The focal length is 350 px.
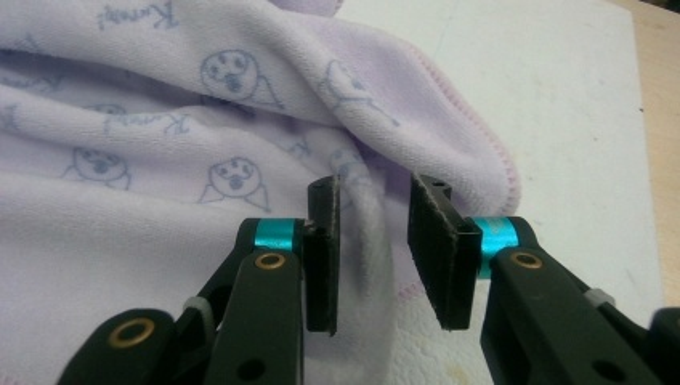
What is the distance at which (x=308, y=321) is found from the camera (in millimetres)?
80

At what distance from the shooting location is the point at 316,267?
7.7 cm

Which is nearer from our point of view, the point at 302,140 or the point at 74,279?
the point at 74,279

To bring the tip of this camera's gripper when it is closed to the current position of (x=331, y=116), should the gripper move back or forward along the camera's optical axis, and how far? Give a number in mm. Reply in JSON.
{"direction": "forward", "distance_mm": 19}

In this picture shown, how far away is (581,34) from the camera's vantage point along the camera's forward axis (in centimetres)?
23.8

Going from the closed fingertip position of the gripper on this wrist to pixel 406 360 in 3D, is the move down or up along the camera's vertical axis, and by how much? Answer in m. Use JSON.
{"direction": "down", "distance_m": 0.048}

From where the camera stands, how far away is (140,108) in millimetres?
141

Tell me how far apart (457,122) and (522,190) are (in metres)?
0.058

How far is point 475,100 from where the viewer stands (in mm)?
186

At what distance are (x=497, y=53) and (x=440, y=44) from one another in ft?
0.120

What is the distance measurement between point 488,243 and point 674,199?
159mm

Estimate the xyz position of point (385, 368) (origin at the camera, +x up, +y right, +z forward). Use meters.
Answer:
(-0.056, 0.015, 0.111)

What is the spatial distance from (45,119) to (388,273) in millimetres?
124

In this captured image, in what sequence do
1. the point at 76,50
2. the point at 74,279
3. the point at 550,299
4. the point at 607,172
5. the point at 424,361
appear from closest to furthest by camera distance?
the point at 550,299 → the point at 74,279 → the point at 424,361 → the point at 76,50 → the point at 607,172

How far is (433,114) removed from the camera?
0.128 metres

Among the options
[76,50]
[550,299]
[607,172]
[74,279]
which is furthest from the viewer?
[607,172]

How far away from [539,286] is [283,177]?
0.084m

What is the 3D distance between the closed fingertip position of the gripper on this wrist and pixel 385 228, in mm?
9

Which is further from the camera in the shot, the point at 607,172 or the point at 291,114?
the point at 607,172

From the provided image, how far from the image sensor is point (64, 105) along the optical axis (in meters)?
0.128

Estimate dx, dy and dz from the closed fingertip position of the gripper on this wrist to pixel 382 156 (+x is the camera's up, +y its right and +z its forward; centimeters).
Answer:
(2.0, 0.7, 1.7)

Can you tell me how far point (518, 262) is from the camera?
0.232ft

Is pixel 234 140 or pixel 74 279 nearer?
pixel 74 279

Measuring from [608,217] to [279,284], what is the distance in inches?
6.35

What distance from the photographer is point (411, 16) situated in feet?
0.723

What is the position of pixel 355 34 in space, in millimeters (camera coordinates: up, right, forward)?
(61, 6, 134)

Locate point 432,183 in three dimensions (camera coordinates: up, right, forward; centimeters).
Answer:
(0.2, 2.5, 9.5)
